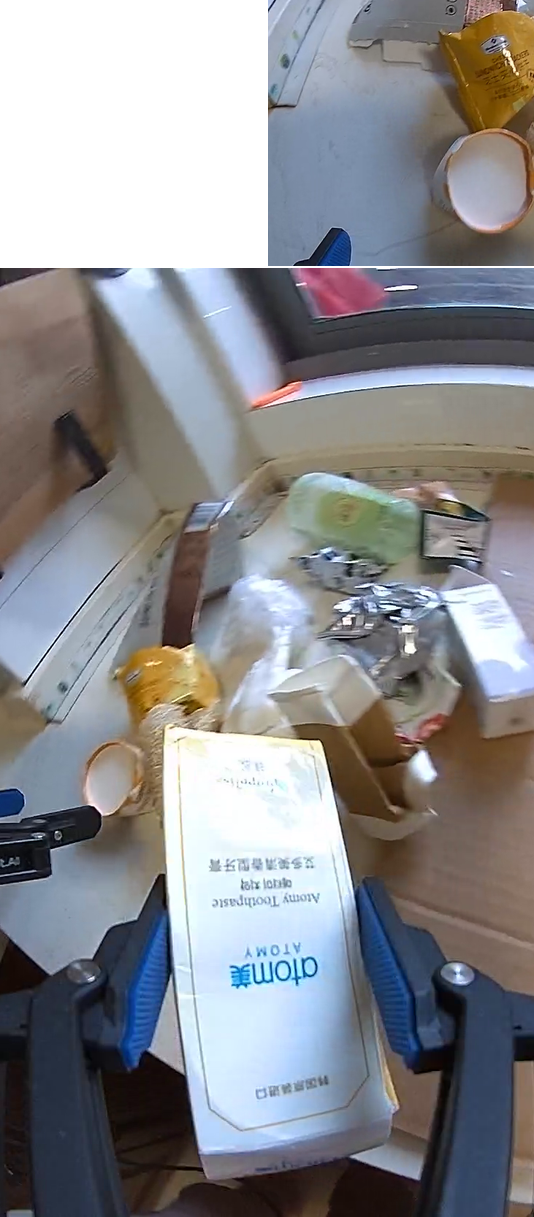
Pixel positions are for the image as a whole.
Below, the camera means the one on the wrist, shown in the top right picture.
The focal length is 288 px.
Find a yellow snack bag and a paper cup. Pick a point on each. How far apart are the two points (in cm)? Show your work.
Yellow snack bag: at (501, 70), depth ≈ 14.3 cm
Paper cup: at (487, 182), depth ≈ 14.1 cm
Offset across the image ≈ 5.8 cm
Depth offset = 14.3 - 14.1 = 0.2 cm
Straight-line distance = sqrt(offset across the image^2 + depth offset^2) = sqrt(5.8^2 + 0.2^2) = 5.8 cm
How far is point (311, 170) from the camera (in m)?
0.17
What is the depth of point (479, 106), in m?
0.16
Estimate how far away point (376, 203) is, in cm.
16.1
